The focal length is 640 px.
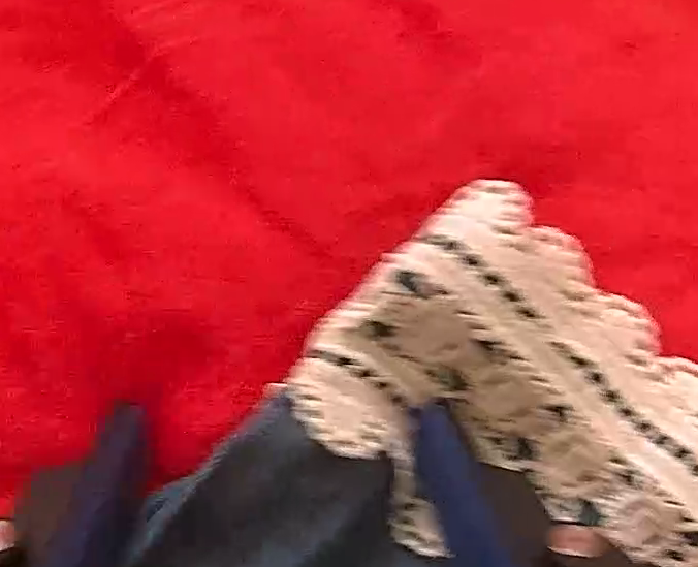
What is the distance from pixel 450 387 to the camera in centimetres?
10.5

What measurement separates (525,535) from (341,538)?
30mm

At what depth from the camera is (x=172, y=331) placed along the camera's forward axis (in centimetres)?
11.7

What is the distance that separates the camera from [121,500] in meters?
0.087

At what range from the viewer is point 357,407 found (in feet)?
0.321

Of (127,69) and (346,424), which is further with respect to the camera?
(127,69)

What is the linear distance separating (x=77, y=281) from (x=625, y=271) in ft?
0.377

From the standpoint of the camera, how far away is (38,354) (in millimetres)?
112

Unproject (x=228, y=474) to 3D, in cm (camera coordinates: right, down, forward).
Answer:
(-1.8, 2.9, 9.3)

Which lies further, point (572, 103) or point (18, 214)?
point (572, 103)

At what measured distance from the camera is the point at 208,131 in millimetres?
134

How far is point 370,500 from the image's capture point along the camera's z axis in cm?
9.6

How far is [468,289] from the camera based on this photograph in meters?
0.102

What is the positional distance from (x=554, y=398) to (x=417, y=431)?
2.5 centimetres

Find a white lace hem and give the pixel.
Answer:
[569, 350]

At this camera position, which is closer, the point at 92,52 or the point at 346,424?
the point at 346,424

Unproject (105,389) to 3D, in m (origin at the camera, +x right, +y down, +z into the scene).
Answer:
(-0.045, 0.020, 0.112)

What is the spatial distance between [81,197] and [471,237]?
8.0cm
